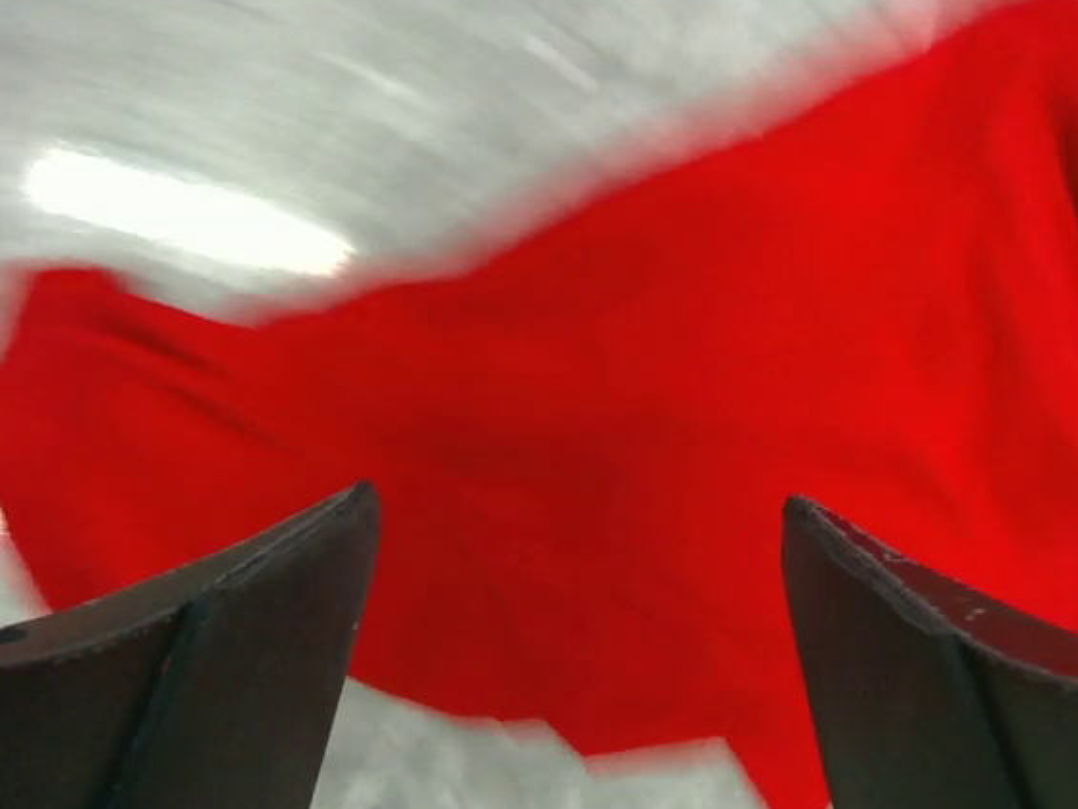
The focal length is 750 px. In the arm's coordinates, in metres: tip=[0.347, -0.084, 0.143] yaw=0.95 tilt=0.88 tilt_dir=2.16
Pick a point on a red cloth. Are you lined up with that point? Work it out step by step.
Red cloth: pixel (909, 310)
Where the gripper would land, going straight down: (455, 443)
Error right in the image ≈ 0.199 m
Error up in the image ≈ 0.053 m
Image right, in the arm's axes = (cos(yaw), sin(yaw)) = (cos(0.95), sin(0.95)) = (0.582, 0.813)
Image up, in the arm's axes = (-sin(yaw), cos(yaw)) = (-0.813, 0.582)
Move = error right * image right + error up * image up = 0.199 * (0.582, 0.813) + 0.053 * (-0.813, 0.582) = (0.073, 0.193) m
New position = tip + move = (0.347, -0.084) + (0.073, 0.193) = (0.420, 0.109) m
Distance to move = sqrt(0.073^2 + 0.193^2) = 0.206 m
Lined up (within 0.02 m)? 0.206 >= 0.02, so no
